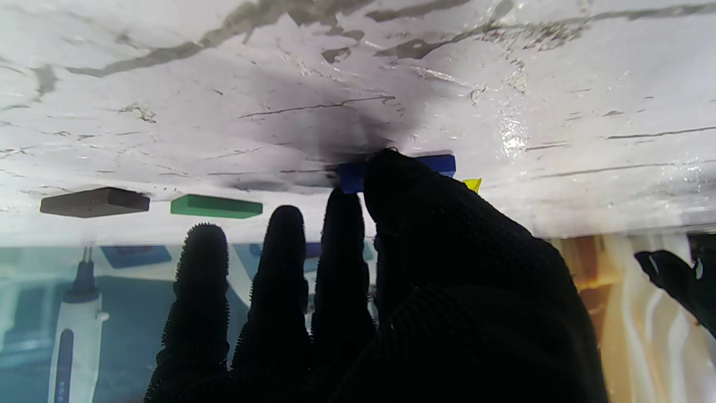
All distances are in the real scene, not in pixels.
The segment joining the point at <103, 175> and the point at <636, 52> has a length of 15.9 centimeters.
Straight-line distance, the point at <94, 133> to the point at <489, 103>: 10.4 centimeters.
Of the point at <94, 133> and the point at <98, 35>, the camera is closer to the point at <98, 35>.
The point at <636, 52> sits 6.1 centimeters from the camera.
